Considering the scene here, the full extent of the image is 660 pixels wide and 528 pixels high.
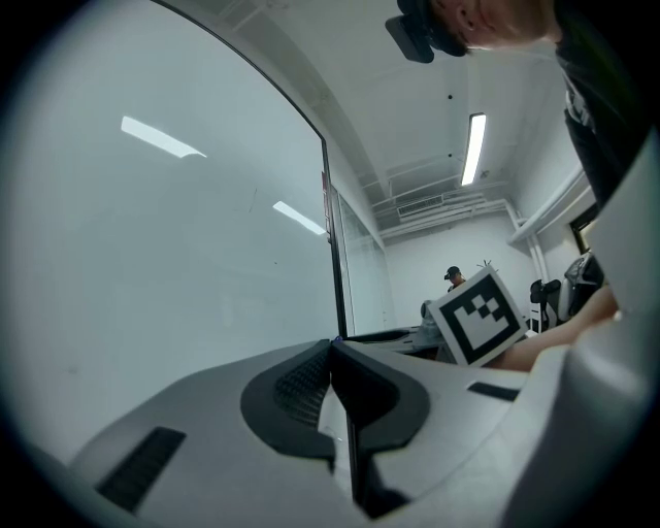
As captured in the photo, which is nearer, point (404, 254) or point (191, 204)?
point (191, 204)

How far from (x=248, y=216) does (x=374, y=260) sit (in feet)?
7.348

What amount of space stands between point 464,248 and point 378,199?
81.51 inches

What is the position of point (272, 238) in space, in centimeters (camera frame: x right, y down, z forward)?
(-6.2, -2.7, 15.9)

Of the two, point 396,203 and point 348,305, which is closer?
point 348,305

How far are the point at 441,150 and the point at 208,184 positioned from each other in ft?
10.472

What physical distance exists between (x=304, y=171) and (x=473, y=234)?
3890 millimetres

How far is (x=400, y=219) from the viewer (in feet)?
9.692

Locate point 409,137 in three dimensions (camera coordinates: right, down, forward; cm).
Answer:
(116.8, -186.7, 176.7)

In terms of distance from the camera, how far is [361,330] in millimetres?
1281

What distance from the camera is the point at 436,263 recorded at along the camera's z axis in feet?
9.317

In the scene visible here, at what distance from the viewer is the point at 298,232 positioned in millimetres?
200

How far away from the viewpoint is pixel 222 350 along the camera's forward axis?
9.0 cm

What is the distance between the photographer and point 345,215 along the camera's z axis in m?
1.599

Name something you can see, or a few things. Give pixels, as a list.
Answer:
- whiteboard (155, 258)

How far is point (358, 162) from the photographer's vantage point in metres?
2.265

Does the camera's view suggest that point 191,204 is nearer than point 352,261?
Yes

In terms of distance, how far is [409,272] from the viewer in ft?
10.013
